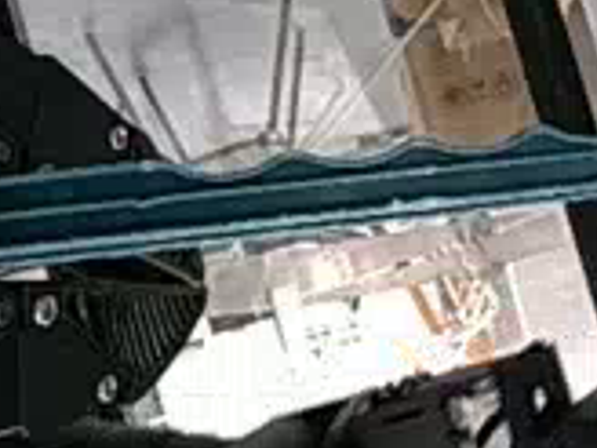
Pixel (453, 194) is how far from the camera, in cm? I'd say 15.2 centimeters.
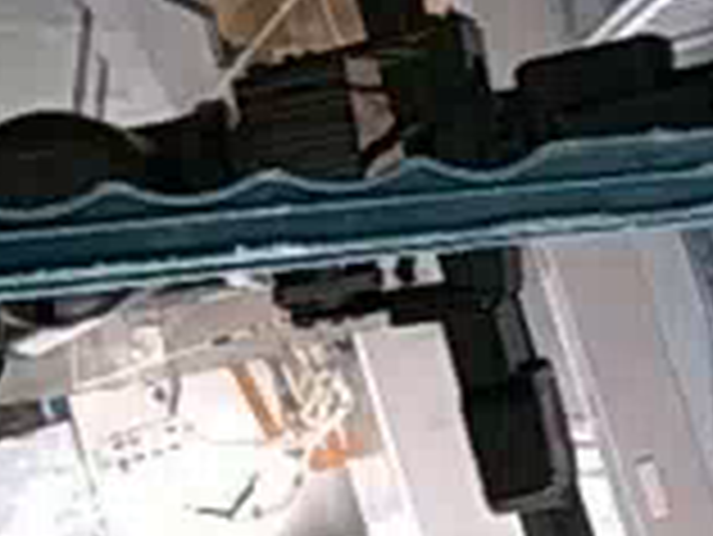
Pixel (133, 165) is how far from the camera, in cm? I'd say 34.5 centimeters.
